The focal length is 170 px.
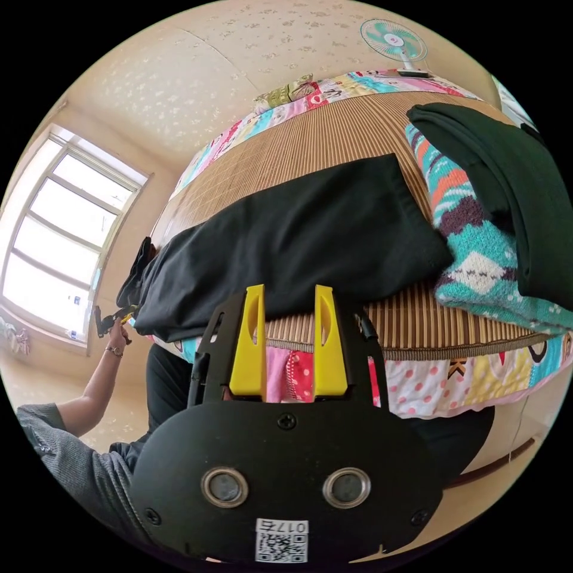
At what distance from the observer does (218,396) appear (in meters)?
0.056

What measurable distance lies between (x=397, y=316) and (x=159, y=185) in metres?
2.122

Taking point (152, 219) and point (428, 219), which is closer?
point (428, 219)

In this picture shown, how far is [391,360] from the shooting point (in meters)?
0.141

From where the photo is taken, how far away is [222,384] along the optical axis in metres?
0.061

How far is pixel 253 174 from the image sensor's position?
406mm

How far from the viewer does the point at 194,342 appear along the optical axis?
30.2cm

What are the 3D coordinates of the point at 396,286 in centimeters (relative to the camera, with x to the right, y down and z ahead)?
(11.0, -0.6, 15.1)

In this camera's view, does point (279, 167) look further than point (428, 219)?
Yes

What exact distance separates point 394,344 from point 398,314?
0.104 feet

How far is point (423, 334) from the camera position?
13.2cm

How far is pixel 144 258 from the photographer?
659 mm

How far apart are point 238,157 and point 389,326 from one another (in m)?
0.747

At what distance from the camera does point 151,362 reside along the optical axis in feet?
1.399

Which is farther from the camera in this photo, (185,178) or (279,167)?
(185,178)

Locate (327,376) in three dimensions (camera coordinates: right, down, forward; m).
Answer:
(0.017, 0.035, 0.064)

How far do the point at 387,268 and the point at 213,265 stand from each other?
27.5cm
